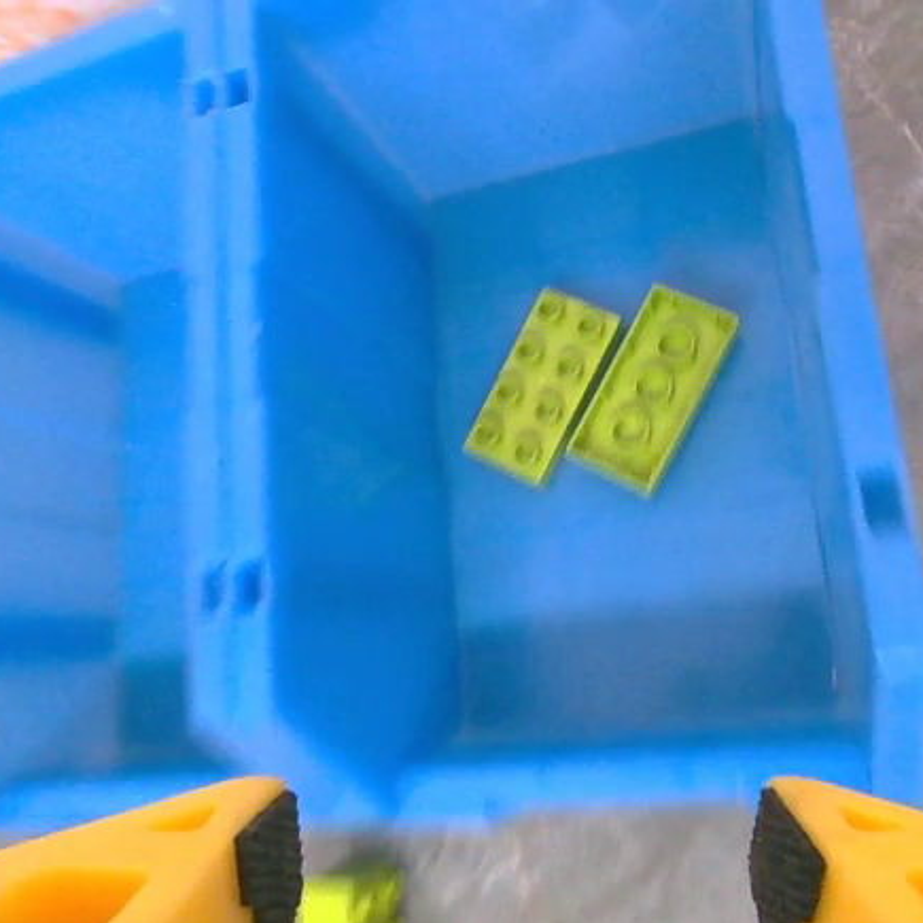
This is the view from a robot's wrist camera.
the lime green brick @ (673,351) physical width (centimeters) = 3.3
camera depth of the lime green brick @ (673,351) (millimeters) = 275
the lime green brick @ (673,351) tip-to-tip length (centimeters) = 6.4
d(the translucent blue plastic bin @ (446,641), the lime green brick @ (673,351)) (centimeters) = 12.5
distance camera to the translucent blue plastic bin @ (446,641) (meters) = 0.288
